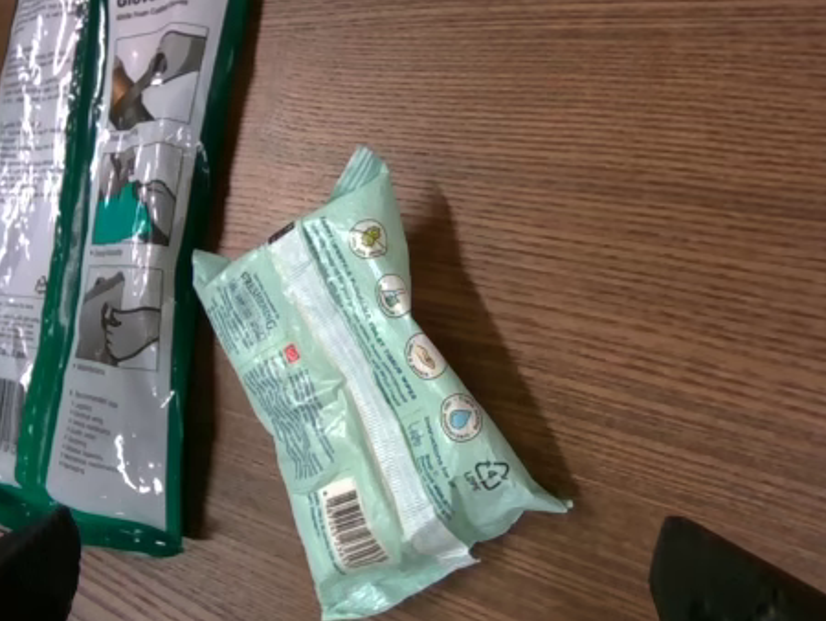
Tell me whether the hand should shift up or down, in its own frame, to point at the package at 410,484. down
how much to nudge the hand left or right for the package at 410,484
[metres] 0.012 m right
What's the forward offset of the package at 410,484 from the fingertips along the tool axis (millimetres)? about 62 mm
